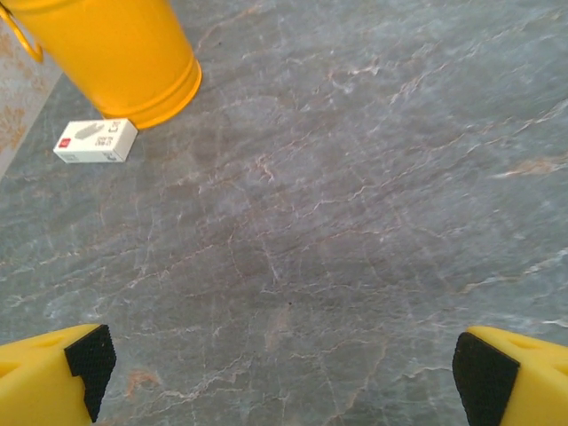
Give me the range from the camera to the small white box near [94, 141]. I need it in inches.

10.2in.

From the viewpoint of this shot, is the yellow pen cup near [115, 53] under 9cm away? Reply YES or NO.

NO.

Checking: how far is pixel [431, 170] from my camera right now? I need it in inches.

7.9in.

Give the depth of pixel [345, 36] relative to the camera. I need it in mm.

277mm.

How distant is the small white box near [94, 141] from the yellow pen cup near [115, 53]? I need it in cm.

7.0cm.

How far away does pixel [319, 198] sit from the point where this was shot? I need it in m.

0.208m.

